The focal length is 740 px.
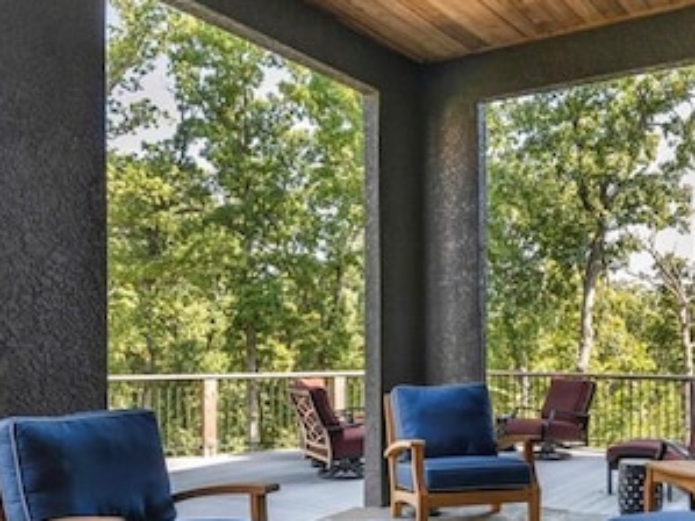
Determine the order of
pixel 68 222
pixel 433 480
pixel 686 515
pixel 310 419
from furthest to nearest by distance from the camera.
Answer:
pixel 310 419
pixel 433 480
pixel 68 222
pixel 686 515

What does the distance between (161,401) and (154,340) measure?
361 centimetres

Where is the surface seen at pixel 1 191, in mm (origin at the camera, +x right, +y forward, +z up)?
(-1354, 3102, 254)

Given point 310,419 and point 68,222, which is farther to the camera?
point 310,419

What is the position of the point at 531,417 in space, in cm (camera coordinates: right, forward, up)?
(204, 793, -174)

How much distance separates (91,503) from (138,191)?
893 cm

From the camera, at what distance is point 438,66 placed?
569 cm

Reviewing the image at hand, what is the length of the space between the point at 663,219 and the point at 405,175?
6661 millimetres

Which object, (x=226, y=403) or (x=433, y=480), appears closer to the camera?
(x=433, y=480)

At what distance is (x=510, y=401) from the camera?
8.99 meters

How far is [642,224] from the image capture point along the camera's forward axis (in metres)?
10.8

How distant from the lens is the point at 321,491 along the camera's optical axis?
5822 mm

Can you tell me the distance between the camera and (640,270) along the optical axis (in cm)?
1097

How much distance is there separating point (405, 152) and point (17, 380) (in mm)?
3294

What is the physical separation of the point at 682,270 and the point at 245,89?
7.09 m

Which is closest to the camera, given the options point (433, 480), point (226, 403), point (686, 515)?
point (686, 515)

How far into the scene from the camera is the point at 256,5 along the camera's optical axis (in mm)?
4402

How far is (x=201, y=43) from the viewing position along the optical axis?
38.3 feet

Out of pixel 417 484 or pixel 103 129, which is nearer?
pixel 103 129

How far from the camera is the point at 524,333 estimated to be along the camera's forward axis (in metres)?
11.6

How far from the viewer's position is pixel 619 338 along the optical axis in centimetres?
1120

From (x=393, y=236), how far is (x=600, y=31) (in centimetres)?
192

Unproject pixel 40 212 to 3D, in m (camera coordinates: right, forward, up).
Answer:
(-1.26, 3.24, 0.18)
